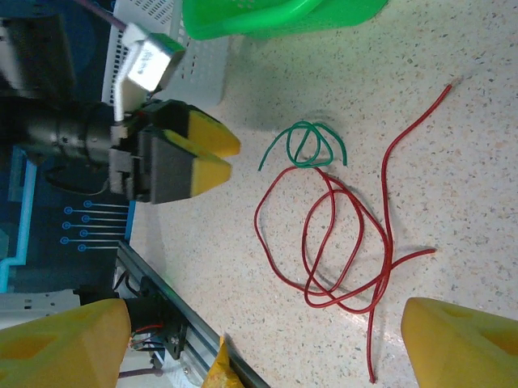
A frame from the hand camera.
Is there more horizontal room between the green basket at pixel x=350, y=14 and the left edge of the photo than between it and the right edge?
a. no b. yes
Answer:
b.
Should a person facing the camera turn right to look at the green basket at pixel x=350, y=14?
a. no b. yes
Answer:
a.
